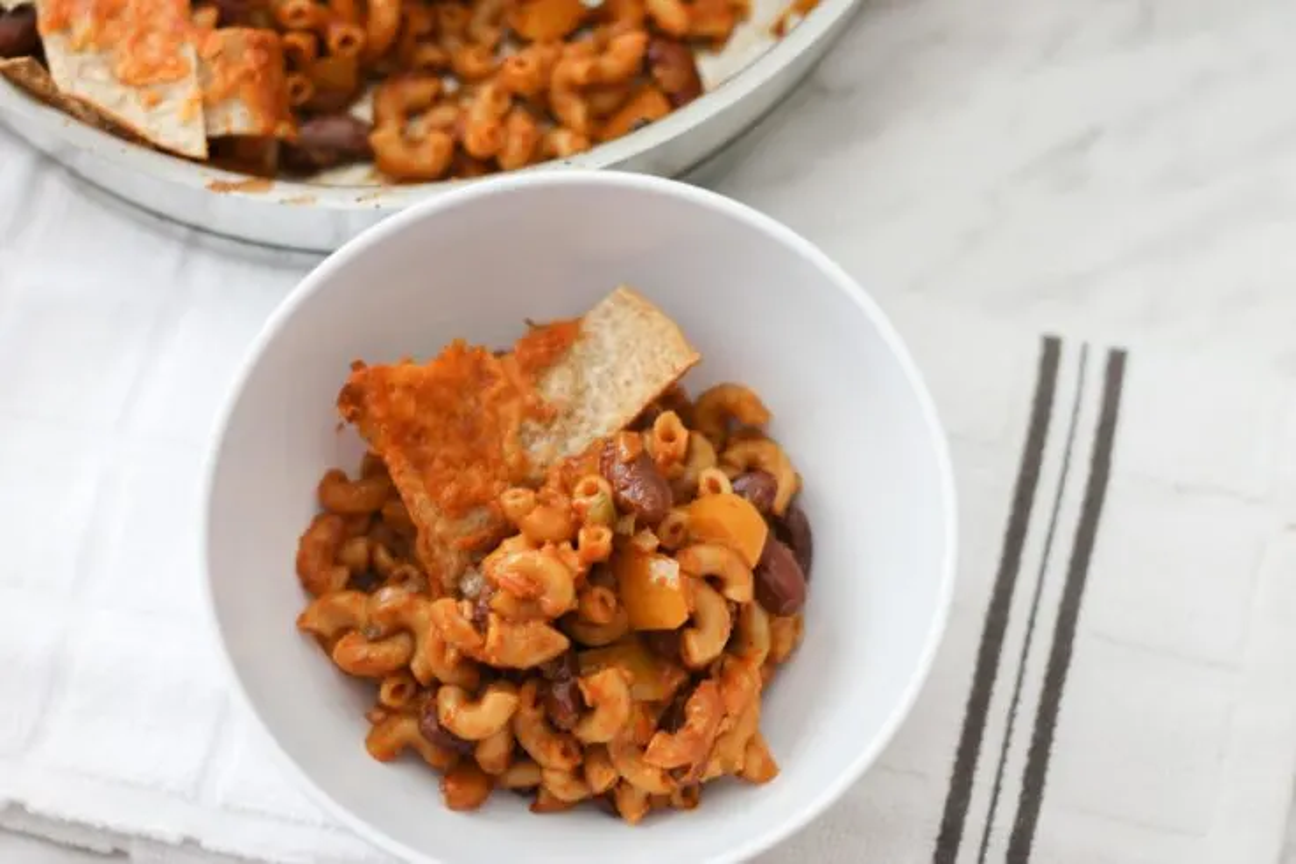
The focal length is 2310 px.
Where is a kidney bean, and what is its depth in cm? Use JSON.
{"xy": [330, 141], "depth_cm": 47.0}
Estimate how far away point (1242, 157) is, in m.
0.50
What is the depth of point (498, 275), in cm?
42.9
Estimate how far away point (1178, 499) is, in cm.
47.4
